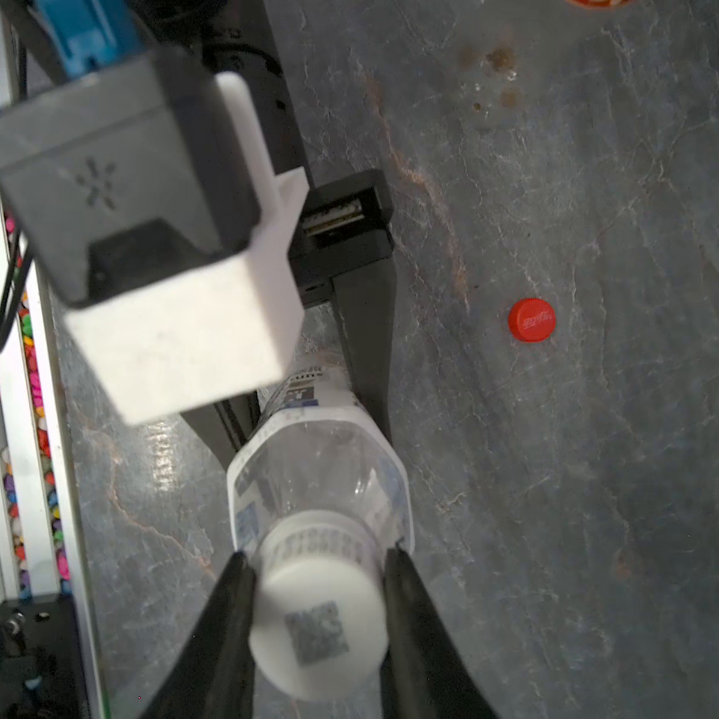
Q1. Suppose a depth-based mist overlay is applied to the picture. Which of the red cap at (531, 319) or the white cap at (316, 628) would be hidden less by the mist?
A1. the white cap

Q2. Is the red cap at (531, 319) closer to the image's left edge than to its right edge?
A2. no

Q3. Going sideways from the right border of the picture to the white cap at (316, 628), would the path cross the red cap at (531, 319)'s horizontal position?
A3. yes

